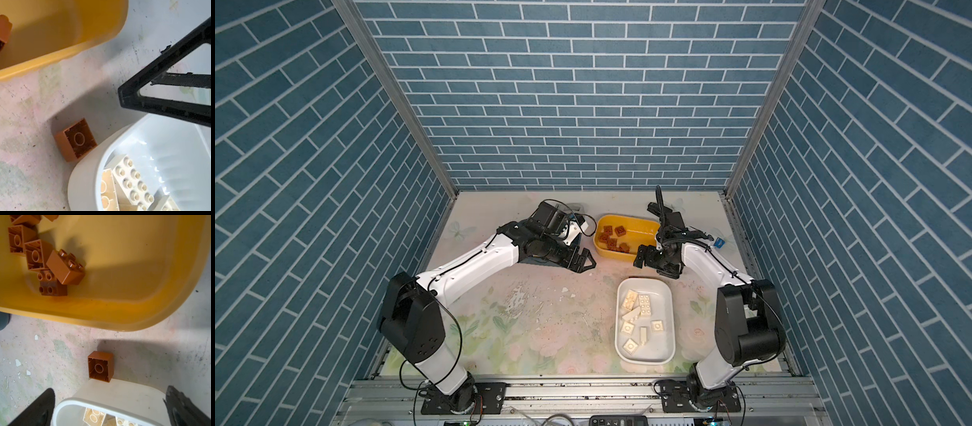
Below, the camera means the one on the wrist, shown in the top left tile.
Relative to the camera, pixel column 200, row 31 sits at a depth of 0.184m.
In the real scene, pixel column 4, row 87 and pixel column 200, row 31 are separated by 0.165m, point to point.
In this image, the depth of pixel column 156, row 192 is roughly 0.356m.
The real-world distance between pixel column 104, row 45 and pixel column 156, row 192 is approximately 0.187m.
